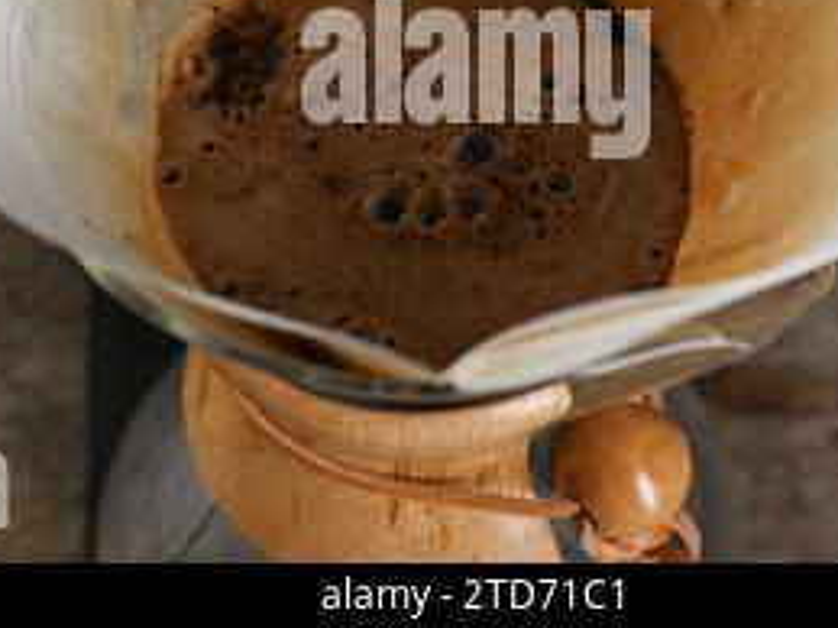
object width the wooden bead knot at (626, 480) (mm): 24
the leather cord tie at (493, 503) width (mm): 4
estimated 3D distance, the leather cord tie at (493, 503) to the wooden bead knot at (626, 480) (mm): 26
distance from camera to the leather cord tie at (493, 503) (mm): 450
